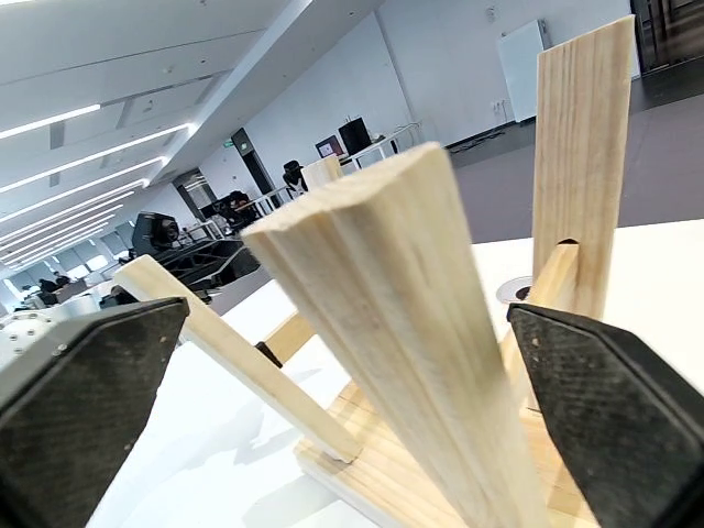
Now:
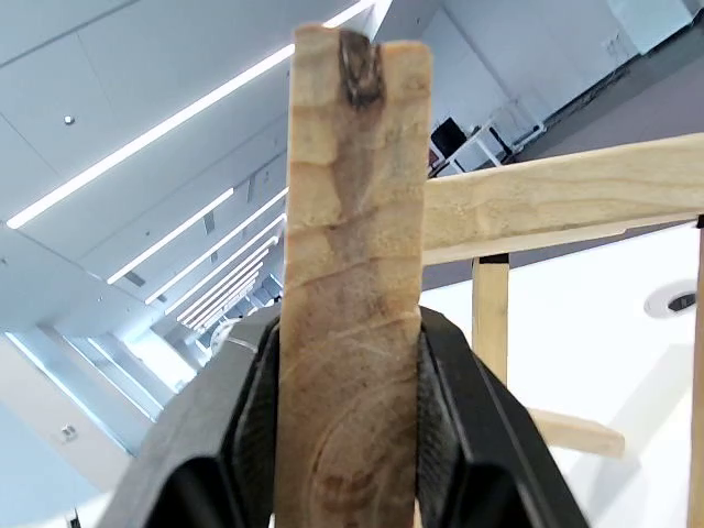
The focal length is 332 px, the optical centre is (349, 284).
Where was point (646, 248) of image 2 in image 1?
[504, 249]
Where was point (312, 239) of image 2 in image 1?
moved
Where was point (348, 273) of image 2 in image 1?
moved
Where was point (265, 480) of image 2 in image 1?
on the gripper
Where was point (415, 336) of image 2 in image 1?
moved
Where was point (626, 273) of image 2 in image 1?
[486, 266]
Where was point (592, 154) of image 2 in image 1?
moved
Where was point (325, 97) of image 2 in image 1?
moved
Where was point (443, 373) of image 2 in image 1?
on the gripper
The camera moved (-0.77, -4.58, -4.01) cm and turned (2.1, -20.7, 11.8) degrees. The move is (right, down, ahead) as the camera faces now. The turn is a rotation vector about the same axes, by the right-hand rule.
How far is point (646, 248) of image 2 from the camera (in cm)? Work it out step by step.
Same point in image 1: (504, 249)
Lens distortion: small
Corrected for the turn = (504, 249) rotated by (-2.1, 20.7, -11.8) degrees = (673, 199)
Parallax in y = 199 - 248 = -49 px
Pixels from centre = 199 - 284 = -85 px
Depth = (focal length * move down - pixels from centre * move ahead) / parallax = (332 * (-4.58) - (-85) * (-4.01)) / (-49) = (-1520.56 - 340.85) / (-49) = -1861.41 / (-49) = 38.0 cm
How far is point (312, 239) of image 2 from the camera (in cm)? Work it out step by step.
Same point in image 1: it moved, so can't triangulate
Depth by eye ~ 7.1 cm
